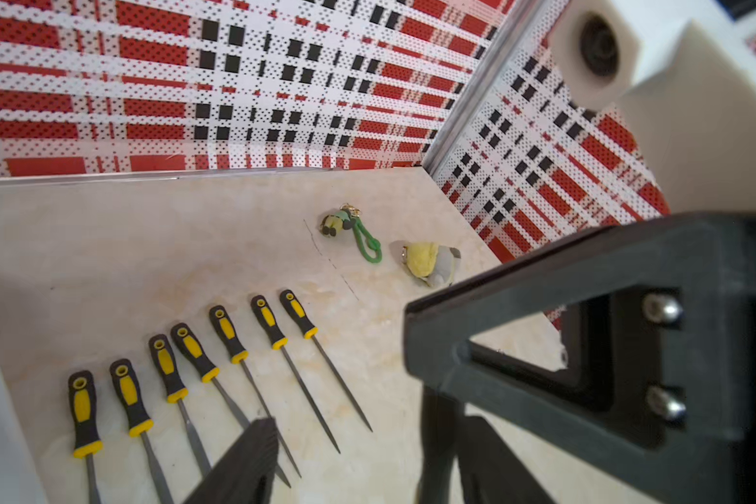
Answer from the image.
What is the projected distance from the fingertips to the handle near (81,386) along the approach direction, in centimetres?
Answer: roughly 12 cm
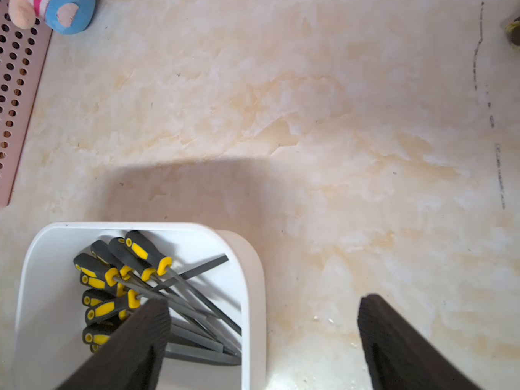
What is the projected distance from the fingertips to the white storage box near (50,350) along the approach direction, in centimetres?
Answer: roughly 9 cm
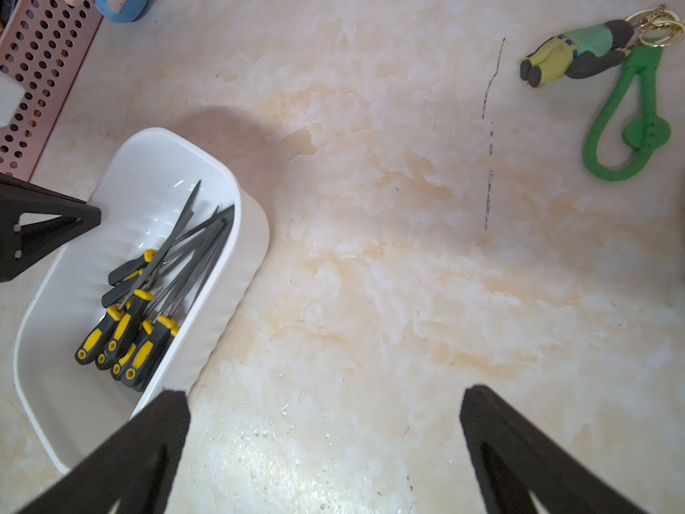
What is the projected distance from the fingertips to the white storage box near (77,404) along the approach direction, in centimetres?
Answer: roughly 11 cm
